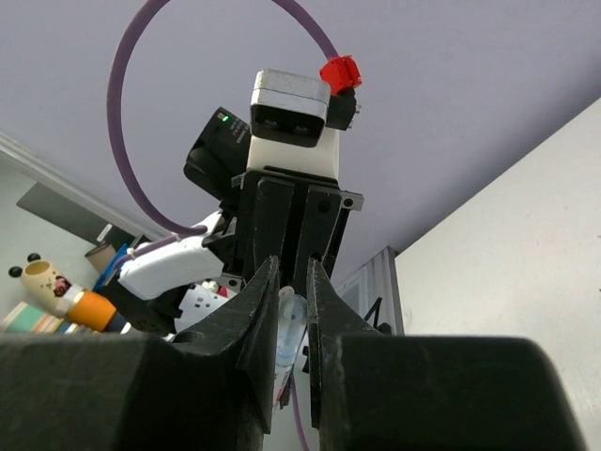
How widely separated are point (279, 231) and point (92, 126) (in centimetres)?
63.9

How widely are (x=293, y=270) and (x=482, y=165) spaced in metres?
0.565

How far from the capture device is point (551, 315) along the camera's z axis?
0.422 m

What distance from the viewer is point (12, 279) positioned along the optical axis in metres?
2.377

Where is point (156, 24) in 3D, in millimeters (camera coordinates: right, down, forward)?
(-239, -314, 576)

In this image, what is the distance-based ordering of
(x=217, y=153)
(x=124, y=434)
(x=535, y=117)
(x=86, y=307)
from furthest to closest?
(x=86, y=307)
(x=535, y=117)
(x=217, y=153)
(x=124, y=434)

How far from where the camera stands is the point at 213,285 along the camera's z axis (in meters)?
0.562

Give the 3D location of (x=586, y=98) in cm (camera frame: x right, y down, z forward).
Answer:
(44.4, -20.0, 58.2)

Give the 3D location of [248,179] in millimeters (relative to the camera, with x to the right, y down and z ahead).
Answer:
(-37, -27, 230)

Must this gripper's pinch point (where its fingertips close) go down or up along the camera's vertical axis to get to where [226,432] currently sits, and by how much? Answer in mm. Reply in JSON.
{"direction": "down", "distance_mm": 19}

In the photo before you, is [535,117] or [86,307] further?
[86,307]

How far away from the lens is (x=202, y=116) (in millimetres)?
661

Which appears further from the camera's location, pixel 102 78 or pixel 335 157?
pixel 102 78

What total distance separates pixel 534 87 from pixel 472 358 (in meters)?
0.689

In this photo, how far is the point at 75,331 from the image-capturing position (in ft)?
7.493

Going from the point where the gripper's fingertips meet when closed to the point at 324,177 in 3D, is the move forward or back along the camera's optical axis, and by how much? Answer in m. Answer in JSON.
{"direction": "forward", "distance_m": 0.094}

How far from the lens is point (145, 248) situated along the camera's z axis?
47.6cm

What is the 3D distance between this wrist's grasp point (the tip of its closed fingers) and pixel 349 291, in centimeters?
70.6

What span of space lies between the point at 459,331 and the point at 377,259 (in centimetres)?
30.3

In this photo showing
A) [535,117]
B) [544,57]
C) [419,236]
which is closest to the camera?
[544,57]

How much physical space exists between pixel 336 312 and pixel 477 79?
2.009ft

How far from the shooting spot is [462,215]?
65.9 centimetres

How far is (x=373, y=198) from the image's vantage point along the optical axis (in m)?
0.734

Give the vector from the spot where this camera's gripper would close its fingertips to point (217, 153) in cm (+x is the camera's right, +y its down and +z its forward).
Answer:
(-6.8, -7.5, 15.0)

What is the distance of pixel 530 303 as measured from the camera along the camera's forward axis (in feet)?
1.486

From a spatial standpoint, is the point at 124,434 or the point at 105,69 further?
the point at 105,69

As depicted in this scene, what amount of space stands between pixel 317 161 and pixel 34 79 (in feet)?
2.224
